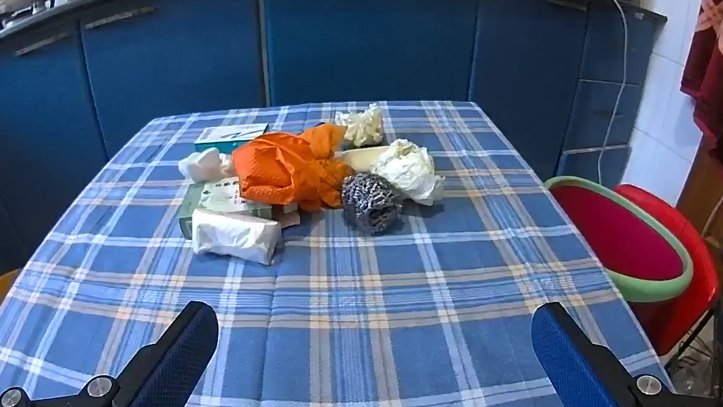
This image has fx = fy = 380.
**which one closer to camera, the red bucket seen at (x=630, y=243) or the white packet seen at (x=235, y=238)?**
The white packet is closer.

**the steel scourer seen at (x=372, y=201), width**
Looks like 4.8 centimetres.

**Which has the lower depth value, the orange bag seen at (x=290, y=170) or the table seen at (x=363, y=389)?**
The table is in front.

